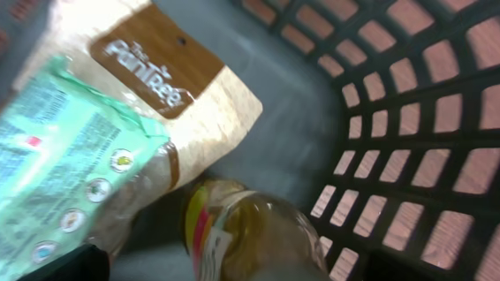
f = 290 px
end effector to the brown label located at (x=155, y=57) axial - 13 centimetres
pre-approach end effector alignment for the brown label located at (x=155, y=57) - Left: 5 centimetres / up: 5 centimetres
left/right shift for the pale teal packet located at (x=68, y=144) - Left: 9 centimetres
